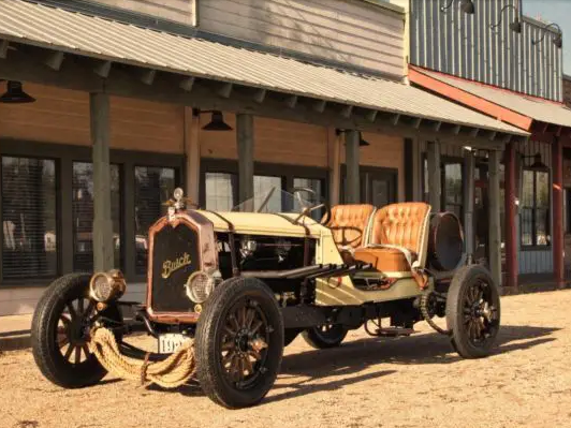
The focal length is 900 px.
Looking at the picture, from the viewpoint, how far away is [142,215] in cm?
1474

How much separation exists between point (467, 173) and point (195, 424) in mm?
16455

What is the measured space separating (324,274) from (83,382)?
2.19 m

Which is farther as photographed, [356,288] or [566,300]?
[566,300]

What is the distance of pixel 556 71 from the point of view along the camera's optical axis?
82.4 feet

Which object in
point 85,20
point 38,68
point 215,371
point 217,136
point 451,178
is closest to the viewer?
point 215,371

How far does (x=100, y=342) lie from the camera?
6.91 meters

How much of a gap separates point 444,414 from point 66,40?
6.47m

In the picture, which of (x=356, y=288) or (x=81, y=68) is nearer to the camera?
(x=356, y=288)

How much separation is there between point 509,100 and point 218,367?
54.6ft

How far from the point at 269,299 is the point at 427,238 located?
311cm

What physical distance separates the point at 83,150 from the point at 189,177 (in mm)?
1997

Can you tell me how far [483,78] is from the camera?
22.4 metres

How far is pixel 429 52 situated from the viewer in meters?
20.9

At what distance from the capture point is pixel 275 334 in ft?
21.8

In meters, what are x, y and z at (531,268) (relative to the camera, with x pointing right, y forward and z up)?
(6.41, 23.38, -1.42)

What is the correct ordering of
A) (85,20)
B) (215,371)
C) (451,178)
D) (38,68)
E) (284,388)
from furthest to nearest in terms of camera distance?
(451,178), (85,20), (38,68), (284,388), (215,371)

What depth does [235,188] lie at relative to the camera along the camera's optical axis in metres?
16.2

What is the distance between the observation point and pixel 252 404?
6.35m

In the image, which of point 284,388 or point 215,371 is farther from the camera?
point 284,388

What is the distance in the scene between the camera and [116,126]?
14.2 metres

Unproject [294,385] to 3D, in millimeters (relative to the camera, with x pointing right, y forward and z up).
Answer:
(74, 7339, -1402)

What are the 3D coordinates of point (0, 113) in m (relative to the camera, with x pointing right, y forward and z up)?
(-4.00, 12.62, 1.42)
